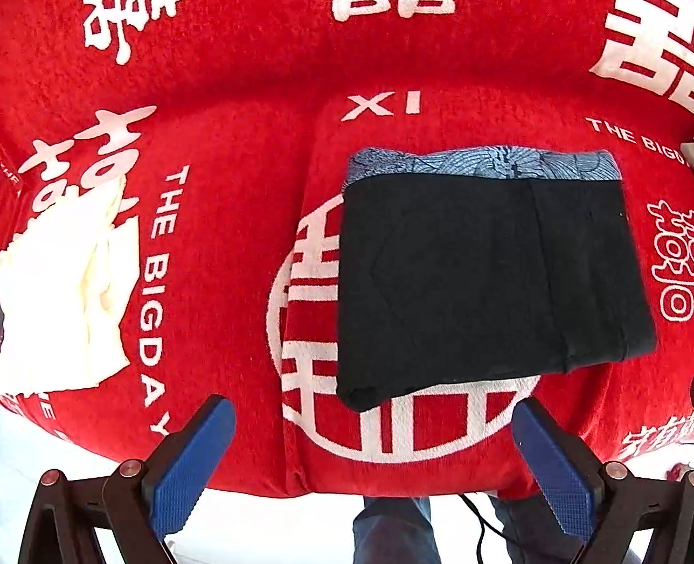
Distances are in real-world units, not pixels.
Operator: I'd like to know the distance between pixel (304, 263) and pixel (640, 406).
Robot: 417 millimeters
Operator: Need depth of pixel (304, 263) from the camera.
Robot: 345 millimeters
Operator: What is the distance between the camera and pixel (626, 409)?
Robot: 247 millimeters
Operator: What's the depth to pixel (205, 54)?
Robot: 332 millimeters
Operator: What's the z-distance of pixel (561, 410) from the camera?
Robot: 257 millimeters
Operator: Say whether pixel (610, 477) sits closer to the lens than pixel (177, 366) does.
Robot: yep
Operator: Pixel (640, 406) — depth?
Robot: 244 millimeters
